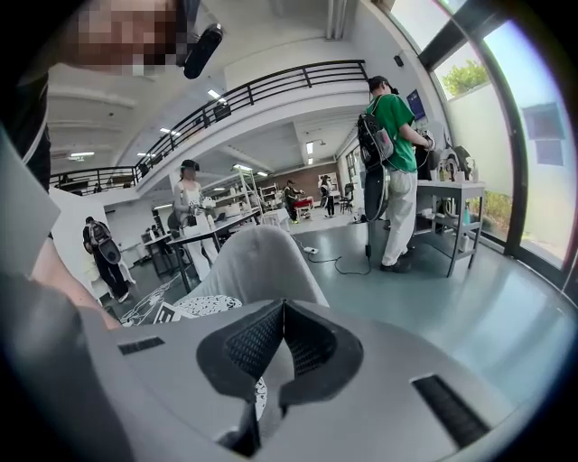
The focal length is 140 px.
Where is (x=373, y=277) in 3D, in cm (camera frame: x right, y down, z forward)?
(81.5, 40.0, 110.1)

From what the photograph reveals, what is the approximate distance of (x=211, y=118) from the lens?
2.640 meters

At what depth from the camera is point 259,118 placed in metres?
2.163

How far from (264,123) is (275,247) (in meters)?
2.885

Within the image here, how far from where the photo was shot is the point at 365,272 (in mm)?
1198

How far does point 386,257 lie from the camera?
113.4 centimetres

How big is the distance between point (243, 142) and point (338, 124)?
2.661m

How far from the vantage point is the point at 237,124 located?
225.7cm

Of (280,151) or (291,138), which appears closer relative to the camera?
(291,138)

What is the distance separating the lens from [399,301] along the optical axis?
75.6 cm

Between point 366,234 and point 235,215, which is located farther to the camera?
point 235,215

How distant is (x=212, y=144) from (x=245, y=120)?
897 mm

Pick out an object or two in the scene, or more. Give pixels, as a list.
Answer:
- table (456,189)

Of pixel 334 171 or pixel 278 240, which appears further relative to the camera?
pixel 334 171

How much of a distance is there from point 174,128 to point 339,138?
5304mm

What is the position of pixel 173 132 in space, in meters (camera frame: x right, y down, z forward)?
(-3.169, -2.914, 2.672)

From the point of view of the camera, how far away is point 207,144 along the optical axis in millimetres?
2492

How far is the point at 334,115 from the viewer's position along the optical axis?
101.49 inches
